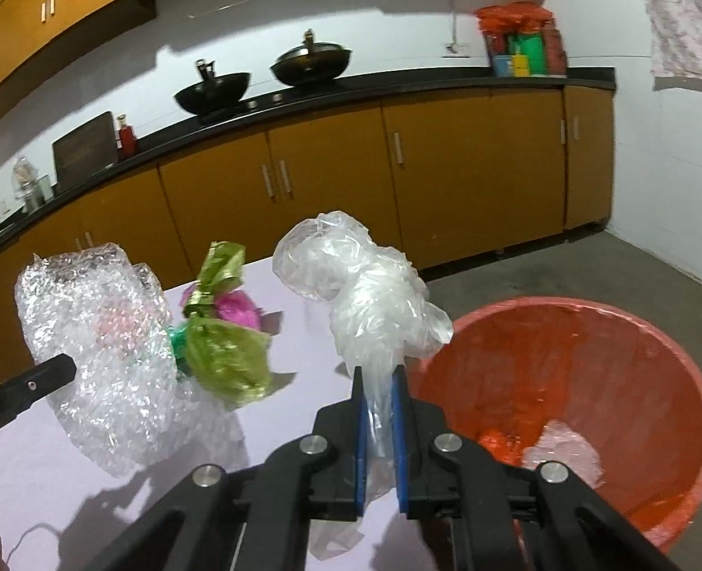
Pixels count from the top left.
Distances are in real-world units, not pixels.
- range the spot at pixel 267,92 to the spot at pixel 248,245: 0.784m
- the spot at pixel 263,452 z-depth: 0.232m
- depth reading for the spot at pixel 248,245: 1.118m
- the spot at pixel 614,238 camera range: 1.317m
